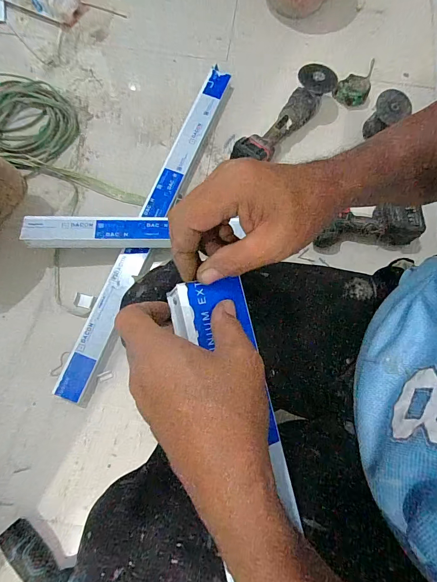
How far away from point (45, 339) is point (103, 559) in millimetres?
551

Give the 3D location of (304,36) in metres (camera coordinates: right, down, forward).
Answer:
(0.261, -0.774, 0.974)

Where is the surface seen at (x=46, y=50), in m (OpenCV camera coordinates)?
(-0.495, -0.693, 0.924)

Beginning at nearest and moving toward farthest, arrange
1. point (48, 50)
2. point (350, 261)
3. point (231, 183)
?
point (231, 183) → point (350, 261) → point (48, 50)

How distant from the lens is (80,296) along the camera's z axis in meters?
0.74

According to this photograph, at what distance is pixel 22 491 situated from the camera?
2.118ft

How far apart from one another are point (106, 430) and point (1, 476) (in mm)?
226

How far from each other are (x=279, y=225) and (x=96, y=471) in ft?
2.18

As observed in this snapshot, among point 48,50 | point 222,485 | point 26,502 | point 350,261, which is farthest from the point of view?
point 48,50

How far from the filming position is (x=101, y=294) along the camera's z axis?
2.350 feet

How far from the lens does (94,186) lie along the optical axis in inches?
31.90

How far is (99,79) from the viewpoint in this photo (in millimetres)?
890

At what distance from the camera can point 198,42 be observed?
3.060ft

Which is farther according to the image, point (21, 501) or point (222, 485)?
point (21, 501)

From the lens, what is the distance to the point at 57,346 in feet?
2.35

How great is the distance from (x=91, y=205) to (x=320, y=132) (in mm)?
637

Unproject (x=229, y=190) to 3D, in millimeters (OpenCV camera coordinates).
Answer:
(7, -68, 218)

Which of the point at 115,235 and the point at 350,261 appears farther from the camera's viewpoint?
the point at 350,261

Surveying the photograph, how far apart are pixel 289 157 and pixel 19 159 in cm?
69.0

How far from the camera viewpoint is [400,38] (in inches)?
38.16

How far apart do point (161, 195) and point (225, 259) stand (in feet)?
1.92

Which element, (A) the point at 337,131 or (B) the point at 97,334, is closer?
(B) the point at 97,334

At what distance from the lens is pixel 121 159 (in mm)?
832
